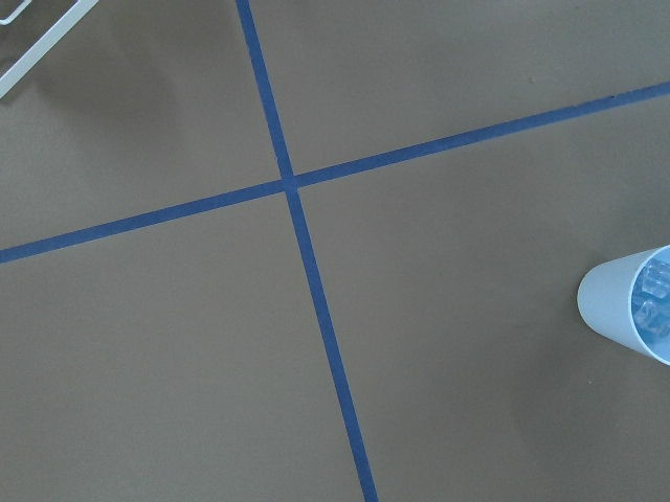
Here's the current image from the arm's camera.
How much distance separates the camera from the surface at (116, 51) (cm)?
37.8

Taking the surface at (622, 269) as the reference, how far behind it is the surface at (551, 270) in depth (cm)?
5.5

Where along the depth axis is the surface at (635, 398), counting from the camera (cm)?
37.5

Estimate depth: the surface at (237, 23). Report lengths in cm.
38.0

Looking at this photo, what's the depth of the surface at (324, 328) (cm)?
37.3

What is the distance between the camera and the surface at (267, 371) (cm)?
37.0

